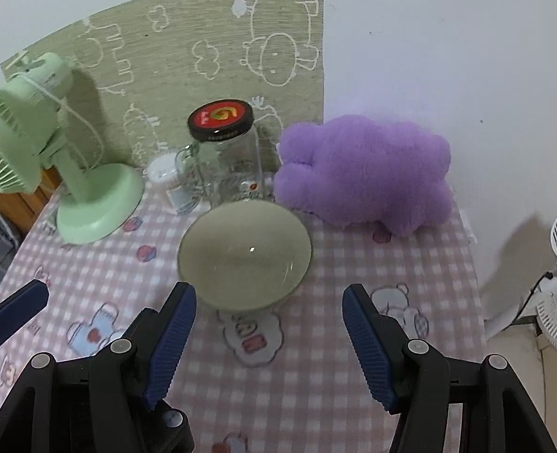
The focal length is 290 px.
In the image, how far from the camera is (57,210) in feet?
1.353

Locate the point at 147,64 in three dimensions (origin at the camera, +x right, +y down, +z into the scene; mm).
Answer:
(-177, -219, 320)

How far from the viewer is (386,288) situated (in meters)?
0.302

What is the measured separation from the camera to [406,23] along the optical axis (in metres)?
0.242

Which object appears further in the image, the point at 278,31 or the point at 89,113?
the point at 89,113

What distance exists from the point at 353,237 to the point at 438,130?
0.633ft

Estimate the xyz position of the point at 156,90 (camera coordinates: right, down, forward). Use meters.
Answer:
(-0.173, -0.192, 0.353)

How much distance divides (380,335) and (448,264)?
0.287 meters

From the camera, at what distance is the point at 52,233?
1.263 ft

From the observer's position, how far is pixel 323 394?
0.782 ft

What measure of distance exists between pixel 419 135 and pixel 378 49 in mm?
113

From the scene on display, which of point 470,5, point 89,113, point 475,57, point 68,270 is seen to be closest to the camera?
point 470,5

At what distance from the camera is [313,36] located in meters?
0.277

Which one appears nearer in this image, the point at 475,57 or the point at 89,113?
the point at 475,57

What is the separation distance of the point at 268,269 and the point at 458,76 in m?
0.330

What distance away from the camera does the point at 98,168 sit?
445 mm

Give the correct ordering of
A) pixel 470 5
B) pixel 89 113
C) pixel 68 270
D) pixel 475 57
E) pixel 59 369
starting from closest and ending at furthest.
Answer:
pixel 59 369
pixel 470 5
pixel 475 57
pixel 68 270
pixel 89 113

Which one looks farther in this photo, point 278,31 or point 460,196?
point 460,196

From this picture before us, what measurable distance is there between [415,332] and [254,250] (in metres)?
0.195

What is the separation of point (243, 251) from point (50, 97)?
328 millimetres

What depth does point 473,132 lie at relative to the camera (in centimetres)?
32.7

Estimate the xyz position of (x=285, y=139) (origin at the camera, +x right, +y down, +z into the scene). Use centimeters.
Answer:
(0.9, -10.9, 35.3)

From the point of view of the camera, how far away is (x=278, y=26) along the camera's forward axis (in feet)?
0.891
